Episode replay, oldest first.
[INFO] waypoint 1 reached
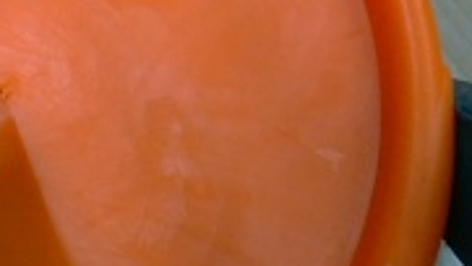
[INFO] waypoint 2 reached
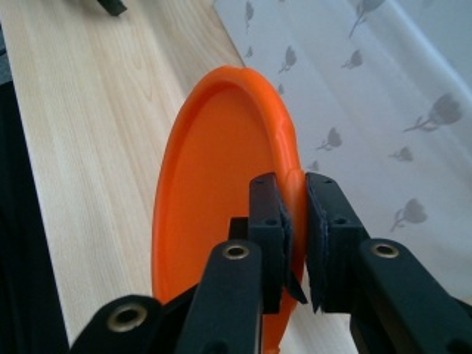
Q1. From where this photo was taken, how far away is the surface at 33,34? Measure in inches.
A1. 15.2

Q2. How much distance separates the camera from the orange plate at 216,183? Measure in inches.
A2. 7.6

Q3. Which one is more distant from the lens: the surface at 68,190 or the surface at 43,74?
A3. surface at 43,74

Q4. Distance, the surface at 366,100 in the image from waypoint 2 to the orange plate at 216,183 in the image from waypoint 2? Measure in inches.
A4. 5.3

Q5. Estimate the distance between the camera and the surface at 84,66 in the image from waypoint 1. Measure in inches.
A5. 3.6

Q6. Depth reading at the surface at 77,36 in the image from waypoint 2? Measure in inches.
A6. 15.6

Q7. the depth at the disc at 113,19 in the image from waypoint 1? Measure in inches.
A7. 3.7

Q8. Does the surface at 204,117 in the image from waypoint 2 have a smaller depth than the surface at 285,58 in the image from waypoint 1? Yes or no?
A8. No.

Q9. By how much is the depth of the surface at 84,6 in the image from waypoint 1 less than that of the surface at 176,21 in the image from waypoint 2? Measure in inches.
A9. 13.5

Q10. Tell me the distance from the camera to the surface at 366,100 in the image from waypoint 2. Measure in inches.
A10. 9.4

